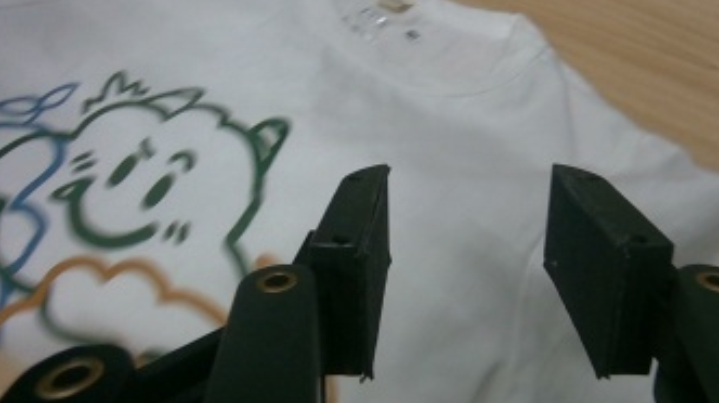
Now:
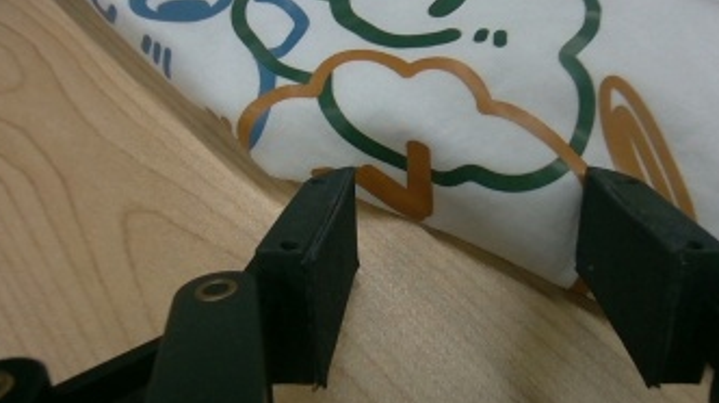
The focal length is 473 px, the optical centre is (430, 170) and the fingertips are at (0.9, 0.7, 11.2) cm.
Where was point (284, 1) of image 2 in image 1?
[31, 208]
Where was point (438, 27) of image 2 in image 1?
[143, 222]
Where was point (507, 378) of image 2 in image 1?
out of view
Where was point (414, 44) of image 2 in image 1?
[121, 244]
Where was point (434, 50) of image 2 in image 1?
[133, 250]
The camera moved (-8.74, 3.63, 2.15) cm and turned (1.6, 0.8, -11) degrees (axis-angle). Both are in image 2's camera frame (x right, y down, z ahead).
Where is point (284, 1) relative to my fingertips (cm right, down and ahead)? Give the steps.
Same point in image 1: (31, 208)
Lens distortion: small
Corrected for the turn = (31, 208) rotated by (-1.6, -0.8, 11) degrees = (18, 143)
Parallax in x = 18 − 284 = -266 px
Pixels from centre = 18 − 430 = -412 px
Depth = (focal length × move right − pixels from centre × move ahead) / parallax = (473 × (-8.74) − (-412) × 2.15) / (-266) = (-4134.02 − (-885.8)) / (-266) = -3248.22 / (-266) = 12.2 cm
Right of the camera = (x − centre x) × depth / focal length = (284 − 430) × 12.2 / 473 = -3.8 cm
Down from the camera = (y − centre y) × depth / focal length = (1 − 170) × 12.2 / 473 = -4.4 cm
From the fingertips = (right, down, depth) − fingertips = (-3.8, -4.4, 12.2) − (0.9, 0.7, 11.2) = (-4.7, -5.1, 1.0) cm
Would closing now pinch that exact spot? no
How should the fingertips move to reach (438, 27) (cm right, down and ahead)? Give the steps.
Same point in image 1: (143, 222)
Lens distortion: small
Corrected for the turn = (143, 222) rotated by (-1.6, -0.8, 11) degrees = (127, 179)
Parallax in x = 127 − 438 = -311 px
Pixels from centre = 127 − 430 = -303 px
Depth = (focal length × move right − pixels from centre × move ahead) / parallax = (473 × (-8.74) − (-303) × 2.15) / (-311) = (-4134.02 − (-651.45)) / (-311) = -3482.57 / (-311) = 11.2 cm
Right of the camera = (x − centre x) × depth / focal length = (438 − 430) × 11.2 / 473 = 0.2 cm
Down from the camera = (y − centre y) × depth / focal length = (27 − 170) × 11.2 / 473 = -3.4 cm
From the fingertips = (right, down, depth) − fingertips = (0.2, -3.4, 11.2) − (0.9, 0.7, 11.2) = (-0.7, -4.1, 0.0) cm
Would closing now pinch that exact spot? no
